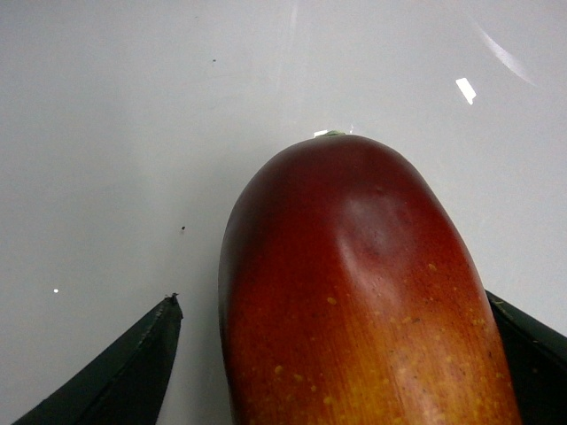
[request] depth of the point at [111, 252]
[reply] 0.117 m
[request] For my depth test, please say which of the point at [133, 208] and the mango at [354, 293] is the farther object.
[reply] The point at [133, 208]
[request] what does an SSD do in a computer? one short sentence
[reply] It stores files and programs, even when the power is off.
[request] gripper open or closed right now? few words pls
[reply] open, fingers apart
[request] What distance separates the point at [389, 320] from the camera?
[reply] 0.064 m
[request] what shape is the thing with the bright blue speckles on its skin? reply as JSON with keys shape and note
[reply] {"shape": "rounded oval", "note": "the speckles are yellowish, not blue"}
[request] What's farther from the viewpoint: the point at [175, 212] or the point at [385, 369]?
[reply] The point at [175, 212]
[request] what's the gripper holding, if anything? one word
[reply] Nothing
